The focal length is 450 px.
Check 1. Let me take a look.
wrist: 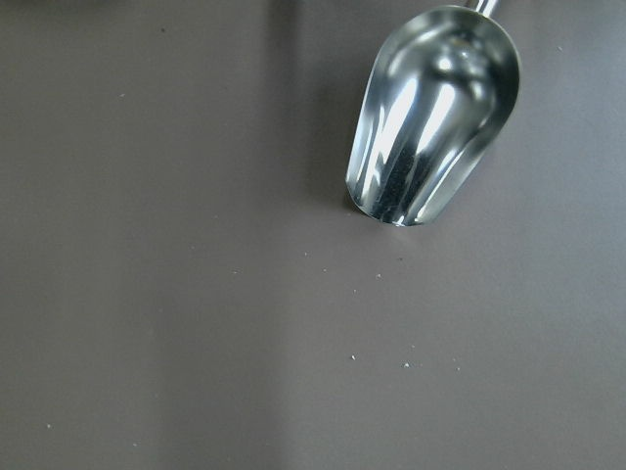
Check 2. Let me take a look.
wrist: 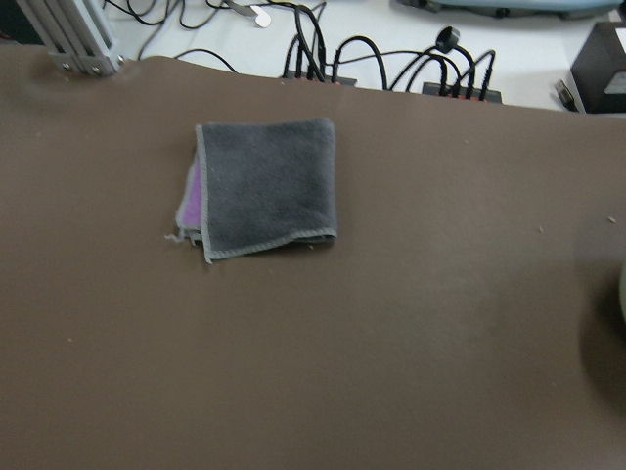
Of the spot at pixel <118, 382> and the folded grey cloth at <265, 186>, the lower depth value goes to the spot at pixel <118, 382>.
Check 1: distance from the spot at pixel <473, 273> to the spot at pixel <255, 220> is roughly 0.167 metres
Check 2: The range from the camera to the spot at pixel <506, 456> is 0.284 metres.
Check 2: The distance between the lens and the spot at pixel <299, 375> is 0.313 metres.
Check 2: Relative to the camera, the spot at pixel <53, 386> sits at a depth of 0.318 metres.
